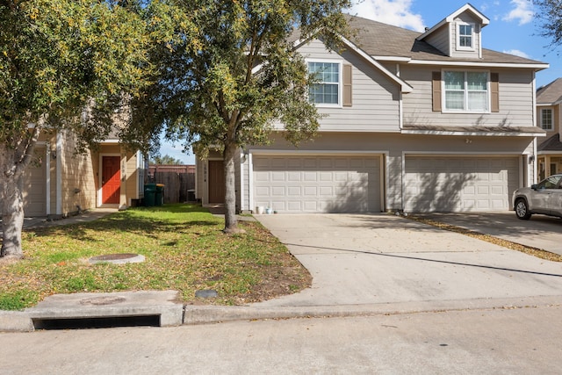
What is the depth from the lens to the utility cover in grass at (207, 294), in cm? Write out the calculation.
Opposite edges: (195, 293), (218, 293)
Actual size across the view ≈ 32.6 cm
Apparent size = 218 - 195 = 23 px
Focal length ≈ 440 px
Distance = focal length · actual size / apparent size = 440 · 32.6 / 23 = 623.7 cm
